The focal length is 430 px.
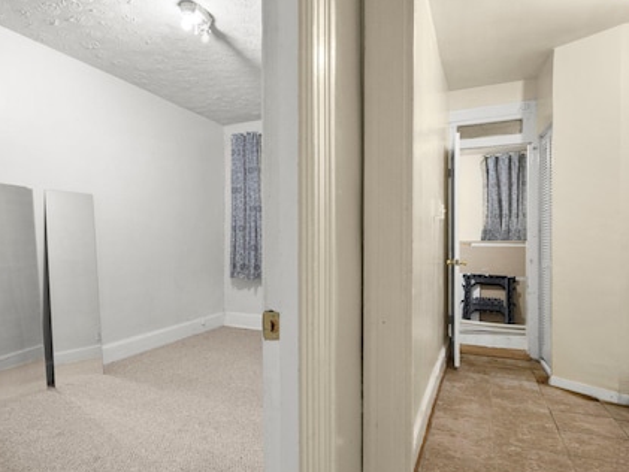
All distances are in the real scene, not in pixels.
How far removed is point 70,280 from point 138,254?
0.82 meters

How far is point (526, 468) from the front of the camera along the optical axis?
7.61 ft

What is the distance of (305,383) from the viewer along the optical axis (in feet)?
3.45

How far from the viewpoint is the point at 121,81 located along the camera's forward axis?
376cm

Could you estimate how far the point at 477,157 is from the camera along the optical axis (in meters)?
6.33

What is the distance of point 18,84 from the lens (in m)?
2.87

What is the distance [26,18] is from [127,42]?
2.19ft

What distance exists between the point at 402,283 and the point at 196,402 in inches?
81.9

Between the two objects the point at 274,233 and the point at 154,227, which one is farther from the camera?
the point at 154,227

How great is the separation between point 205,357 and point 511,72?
3834mm

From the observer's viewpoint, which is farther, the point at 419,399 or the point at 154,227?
the point at 154,227

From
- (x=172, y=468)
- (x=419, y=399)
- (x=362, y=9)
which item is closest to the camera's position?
(x=362, y=9)

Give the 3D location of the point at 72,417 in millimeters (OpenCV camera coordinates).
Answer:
(-1528, 1140, 2597)

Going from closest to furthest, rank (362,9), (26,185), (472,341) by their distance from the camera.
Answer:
1. (362,9)
2. (26,185)
3. (472,341)

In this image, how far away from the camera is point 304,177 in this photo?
1029mm

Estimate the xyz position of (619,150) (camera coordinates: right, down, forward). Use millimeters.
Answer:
(2134, -619, 3231)

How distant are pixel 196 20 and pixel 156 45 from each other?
2.06 ft

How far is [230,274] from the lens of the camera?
535cm

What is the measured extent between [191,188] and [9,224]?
216 cm

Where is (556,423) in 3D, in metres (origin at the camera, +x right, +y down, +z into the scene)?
(1.47, 1.15, 2.87)

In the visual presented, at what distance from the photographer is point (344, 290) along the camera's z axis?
1280mm

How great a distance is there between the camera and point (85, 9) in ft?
8.29

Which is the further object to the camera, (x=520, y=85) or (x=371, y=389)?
(x=520, y=85)
